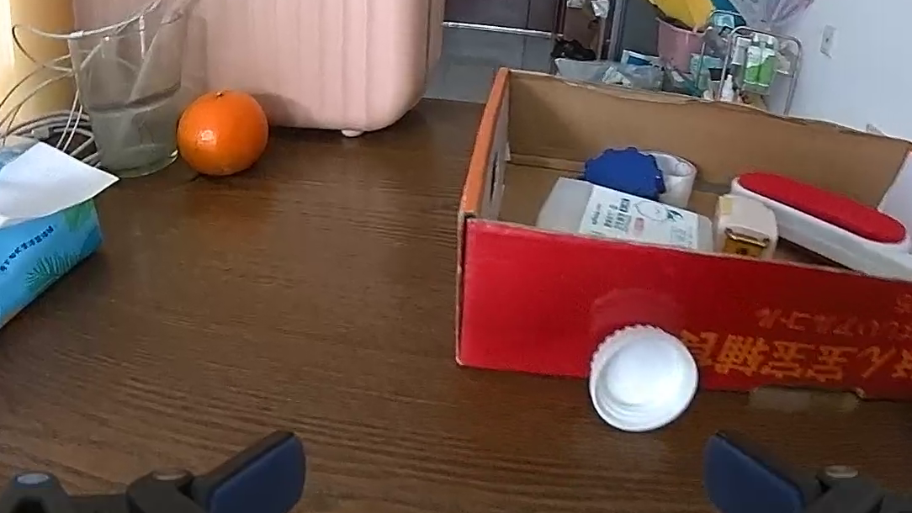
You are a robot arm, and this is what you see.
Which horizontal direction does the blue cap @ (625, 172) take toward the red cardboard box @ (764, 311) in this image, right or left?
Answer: Right
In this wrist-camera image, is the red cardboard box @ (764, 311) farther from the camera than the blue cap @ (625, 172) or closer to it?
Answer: Closer
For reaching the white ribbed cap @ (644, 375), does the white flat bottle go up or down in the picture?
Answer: Down
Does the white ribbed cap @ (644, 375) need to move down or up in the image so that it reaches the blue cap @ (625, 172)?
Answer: Up
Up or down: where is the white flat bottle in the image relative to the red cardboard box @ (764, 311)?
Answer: Up
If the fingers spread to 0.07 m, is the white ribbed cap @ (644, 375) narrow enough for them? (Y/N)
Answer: Y
